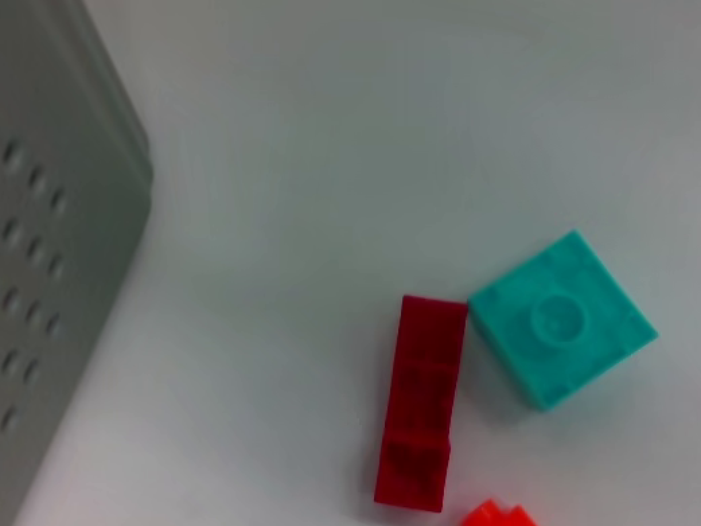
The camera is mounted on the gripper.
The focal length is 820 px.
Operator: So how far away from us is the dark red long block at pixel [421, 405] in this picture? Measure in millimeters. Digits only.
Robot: 194
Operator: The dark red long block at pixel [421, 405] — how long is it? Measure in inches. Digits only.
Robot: 1.9
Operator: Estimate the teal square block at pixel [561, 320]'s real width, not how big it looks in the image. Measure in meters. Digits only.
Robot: 0.034
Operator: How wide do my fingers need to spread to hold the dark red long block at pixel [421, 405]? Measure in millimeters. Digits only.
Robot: 15
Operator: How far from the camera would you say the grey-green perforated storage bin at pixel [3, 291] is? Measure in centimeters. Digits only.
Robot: 14.7
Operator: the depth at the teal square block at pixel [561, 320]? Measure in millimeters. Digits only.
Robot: 195
